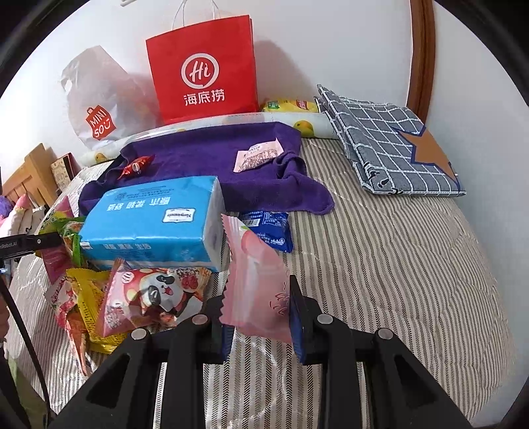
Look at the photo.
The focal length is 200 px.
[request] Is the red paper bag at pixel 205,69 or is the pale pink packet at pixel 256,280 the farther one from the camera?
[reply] The red paper bag
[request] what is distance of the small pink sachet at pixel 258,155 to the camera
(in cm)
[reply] 28.5 cm
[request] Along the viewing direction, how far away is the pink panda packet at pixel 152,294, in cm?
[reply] 11.8 cm
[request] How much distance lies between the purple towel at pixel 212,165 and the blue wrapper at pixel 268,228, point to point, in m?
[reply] 0.175 m
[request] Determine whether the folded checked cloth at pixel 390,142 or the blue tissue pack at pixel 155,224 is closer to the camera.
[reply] The blue tissue pack
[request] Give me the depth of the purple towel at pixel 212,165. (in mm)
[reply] 312 mm
